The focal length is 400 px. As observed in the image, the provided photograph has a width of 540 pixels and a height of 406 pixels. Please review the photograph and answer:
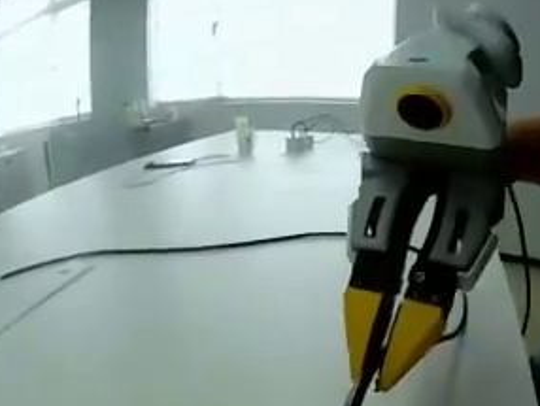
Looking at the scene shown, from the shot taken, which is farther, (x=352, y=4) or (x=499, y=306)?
(x=352, y=4)

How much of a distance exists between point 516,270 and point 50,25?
4659mm

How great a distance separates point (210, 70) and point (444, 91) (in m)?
2.944

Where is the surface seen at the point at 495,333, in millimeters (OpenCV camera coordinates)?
(230, 126, 344)

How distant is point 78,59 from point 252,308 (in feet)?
12.556

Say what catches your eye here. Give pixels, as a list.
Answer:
- cable [357,397]

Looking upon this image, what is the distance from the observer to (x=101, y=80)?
3323 millimetres

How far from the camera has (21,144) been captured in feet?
11.672

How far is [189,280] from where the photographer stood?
1.609ft

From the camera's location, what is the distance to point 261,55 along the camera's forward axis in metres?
2.691

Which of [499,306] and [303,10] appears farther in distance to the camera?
[303,10]

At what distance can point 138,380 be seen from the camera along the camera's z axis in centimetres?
31.1

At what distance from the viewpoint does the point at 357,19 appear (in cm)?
234.3

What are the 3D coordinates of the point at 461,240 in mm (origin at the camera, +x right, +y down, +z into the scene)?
(97, 16, 186)

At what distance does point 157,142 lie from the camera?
3003 mm

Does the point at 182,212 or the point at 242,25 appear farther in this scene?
the point at 242,25

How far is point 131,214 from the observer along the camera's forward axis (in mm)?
791

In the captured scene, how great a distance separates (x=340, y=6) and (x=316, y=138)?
117.2 cm
